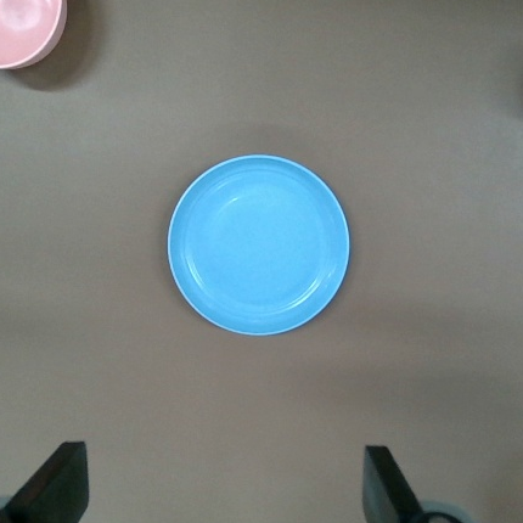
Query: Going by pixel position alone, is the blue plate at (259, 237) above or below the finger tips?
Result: above
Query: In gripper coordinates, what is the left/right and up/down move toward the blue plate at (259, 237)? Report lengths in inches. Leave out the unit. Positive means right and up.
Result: (0.5, 2.8)
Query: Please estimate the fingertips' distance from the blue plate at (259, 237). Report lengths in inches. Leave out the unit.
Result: 15.1
